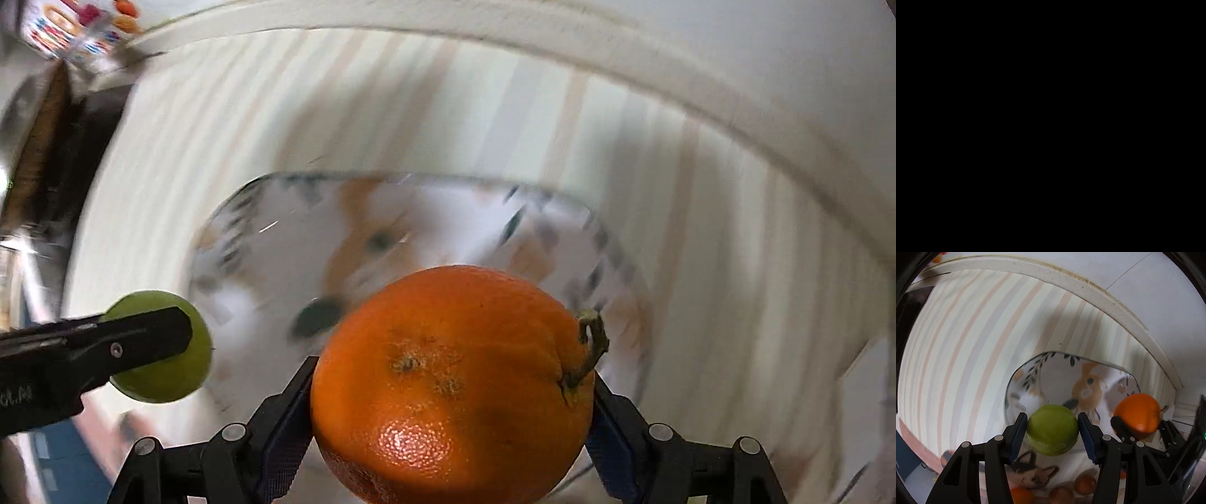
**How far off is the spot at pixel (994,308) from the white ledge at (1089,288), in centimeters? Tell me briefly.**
About 19 cm apart.

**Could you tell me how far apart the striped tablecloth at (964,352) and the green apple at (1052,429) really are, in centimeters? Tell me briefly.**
About 19 cm apart.

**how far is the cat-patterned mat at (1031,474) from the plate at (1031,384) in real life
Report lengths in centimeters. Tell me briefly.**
Looks like 19 cm.

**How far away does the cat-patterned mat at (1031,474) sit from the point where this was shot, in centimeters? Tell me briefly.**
Roughly 19 cm from the viewpoint.

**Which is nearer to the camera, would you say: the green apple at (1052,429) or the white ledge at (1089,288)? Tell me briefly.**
Going with the green apple.

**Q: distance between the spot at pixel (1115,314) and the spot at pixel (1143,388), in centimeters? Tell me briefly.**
Best guess: 20 cm.

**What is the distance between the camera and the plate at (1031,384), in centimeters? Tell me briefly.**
18 cm or so.

